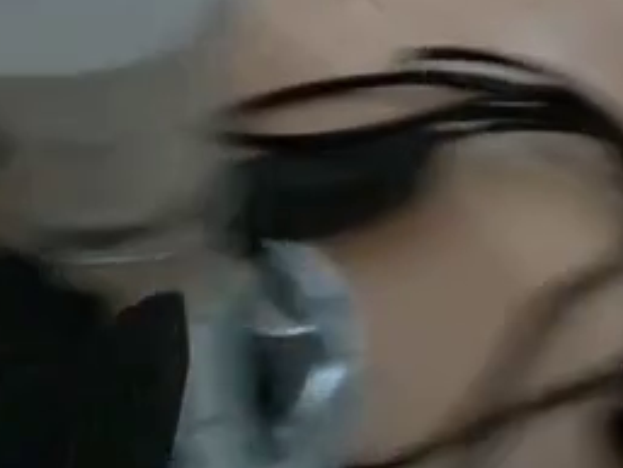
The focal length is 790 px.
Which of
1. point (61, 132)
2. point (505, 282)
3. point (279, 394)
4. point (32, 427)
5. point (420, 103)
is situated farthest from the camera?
point (420, 103)

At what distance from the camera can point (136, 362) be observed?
0.089m

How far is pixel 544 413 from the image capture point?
198 mm

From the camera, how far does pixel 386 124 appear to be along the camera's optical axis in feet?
0.827

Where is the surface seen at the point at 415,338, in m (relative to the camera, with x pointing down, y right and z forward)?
(0.027, 0.028, 0.212)

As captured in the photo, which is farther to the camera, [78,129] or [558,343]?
[558,343]

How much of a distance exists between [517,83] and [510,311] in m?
0.096

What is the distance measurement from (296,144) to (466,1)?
0.389ft

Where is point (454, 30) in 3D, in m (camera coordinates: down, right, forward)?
(-0.079, 0.055, 0.298)

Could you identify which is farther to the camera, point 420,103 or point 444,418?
point 420,103

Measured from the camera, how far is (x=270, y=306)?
19.7 centimetres

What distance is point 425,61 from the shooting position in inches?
11.23

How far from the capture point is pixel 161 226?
5.82 inches

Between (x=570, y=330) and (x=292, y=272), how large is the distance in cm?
7.8

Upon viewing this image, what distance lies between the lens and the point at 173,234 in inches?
5.99

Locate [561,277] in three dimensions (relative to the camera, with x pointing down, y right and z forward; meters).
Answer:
(0.012, 0.072, 0.225)

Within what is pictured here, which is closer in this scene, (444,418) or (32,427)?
(32,427)

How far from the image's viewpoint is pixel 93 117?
11.2 centimetres

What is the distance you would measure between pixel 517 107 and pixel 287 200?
0.095 meters

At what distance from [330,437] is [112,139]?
9.9cm

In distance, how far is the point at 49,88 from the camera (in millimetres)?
104

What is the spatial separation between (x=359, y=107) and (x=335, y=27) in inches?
1.83

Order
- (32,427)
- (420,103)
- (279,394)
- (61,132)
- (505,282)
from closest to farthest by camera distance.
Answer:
(32,427), (61,132), (279,394), (505,282), (420,103)
